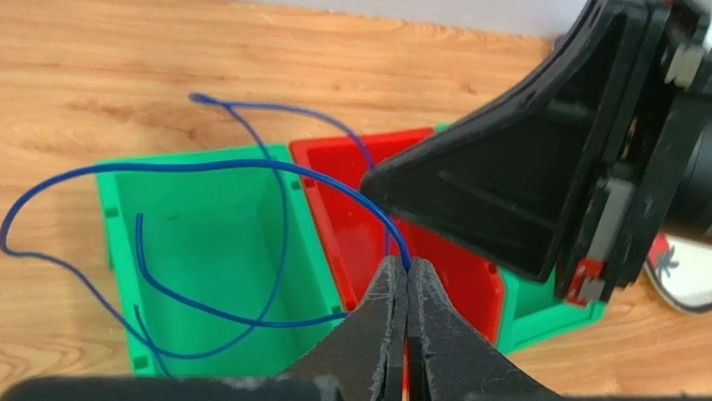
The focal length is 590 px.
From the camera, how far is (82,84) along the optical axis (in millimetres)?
470

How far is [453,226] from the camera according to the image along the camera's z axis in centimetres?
21.9

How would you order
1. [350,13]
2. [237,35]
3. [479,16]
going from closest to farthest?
[237,35], [350,13], [479,16]

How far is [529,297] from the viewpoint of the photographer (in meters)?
0.490

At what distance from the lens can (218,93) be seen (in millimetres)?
506

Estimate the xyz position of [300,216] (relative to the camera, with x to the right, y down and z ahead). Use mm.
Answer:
(-35, 10, 384)

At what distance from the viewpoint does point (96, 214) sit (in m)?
0.425

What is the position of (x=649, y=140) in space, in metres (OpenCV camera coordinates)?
(0.087, -0.018, 0.165)

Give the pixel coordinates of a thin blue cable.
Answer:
(164, 166)

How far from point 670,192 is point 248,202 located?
0.337 meters

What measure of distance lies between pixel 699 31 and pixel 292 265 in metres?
0.302

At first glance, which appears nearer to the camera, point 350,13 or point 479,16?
point 350,13

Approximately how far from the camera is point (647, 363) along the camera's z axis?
51.4 cm

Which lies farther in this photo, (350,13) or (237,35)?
(350,13)

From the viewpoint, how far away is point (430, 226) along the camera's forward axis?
0.224 m

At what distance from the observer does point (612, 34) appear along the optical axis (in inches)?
6.32

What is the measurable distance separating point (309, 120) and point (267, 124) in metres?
0.039

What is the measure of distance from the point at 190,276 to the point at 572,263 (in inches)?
11.92
